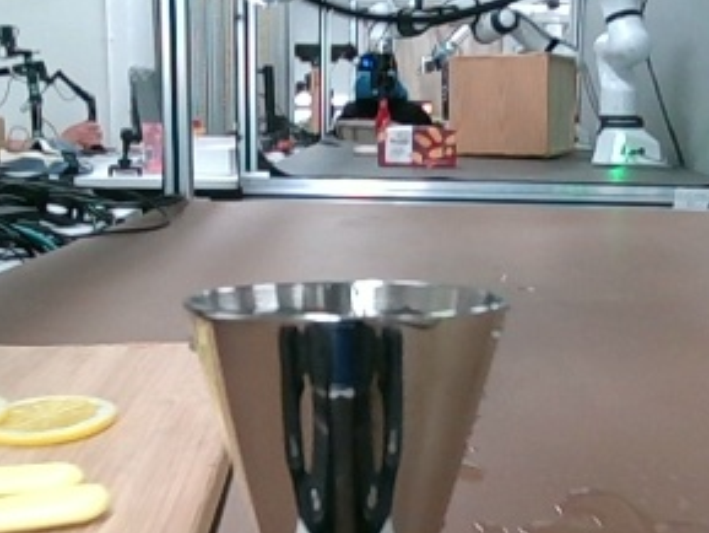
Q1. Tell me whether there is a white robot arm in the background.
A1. Yes, a white robot arm stands at the upper right.

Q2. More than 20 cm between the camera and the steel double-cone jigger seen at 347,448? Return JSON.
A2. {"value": false}

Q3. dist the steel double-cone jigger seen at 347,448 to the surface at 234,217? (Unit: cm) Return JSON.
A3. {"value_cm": 129.8}

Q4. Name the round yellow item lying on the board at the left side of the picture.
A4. It is a slice of lemon.

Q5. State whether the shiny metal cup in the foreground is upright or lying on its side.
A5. Upright

